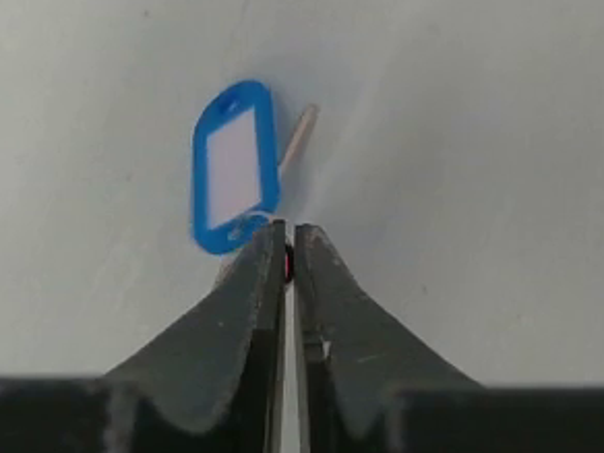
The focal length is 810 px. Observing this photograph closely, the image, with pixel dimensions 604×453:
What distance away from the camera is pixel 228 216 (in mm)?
182

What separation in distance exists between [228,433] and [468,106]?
0.443 ft

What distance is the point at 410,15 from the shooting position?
0.195 metres

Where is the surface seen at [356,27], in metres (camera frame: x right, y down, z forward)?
(0.013, -0.049, 0.195)

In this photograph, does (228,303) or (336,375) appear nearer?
(336,375)

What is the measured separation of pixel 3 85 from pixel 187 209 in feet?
0.188

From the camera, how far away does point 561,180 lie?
0.190m

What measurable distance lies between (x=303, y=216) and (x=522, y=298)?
0.178 feet

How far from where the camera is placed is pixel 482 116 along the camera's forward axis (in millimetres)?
192

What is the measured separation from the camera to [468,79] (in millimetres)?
193

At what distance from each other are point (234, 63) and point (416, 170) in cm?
5.2

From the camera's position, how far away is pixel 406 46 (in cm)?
19.4

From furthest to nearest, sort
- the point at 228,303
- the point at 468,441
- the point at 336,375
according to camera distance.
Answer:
the point at 228,303 → the point at 336,375 → the point at 468,441

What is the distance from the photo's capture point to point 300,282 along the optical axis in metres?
0.126

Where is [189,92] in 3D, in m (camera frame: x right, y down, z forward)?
(-0.028, -0.033, 0.197)

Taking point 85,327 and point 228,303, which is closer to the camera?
point 228,303

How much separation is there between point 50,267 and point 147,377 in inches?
4.81

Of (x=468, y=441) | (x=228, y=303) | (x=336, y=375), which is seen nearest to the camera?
(x=468, y=441)

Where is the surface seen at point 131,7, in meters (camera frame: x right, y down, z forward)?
(-0.043, -0.055, 0.199)

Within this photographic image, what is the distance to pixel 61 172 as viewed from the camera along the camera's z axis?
198 millimetres

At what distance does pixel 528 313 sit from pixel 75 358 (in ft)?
0.350

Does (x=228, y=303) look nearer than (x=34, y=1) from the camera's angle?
Yes

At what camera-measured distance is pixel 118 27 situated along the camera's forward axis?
0.653 ft
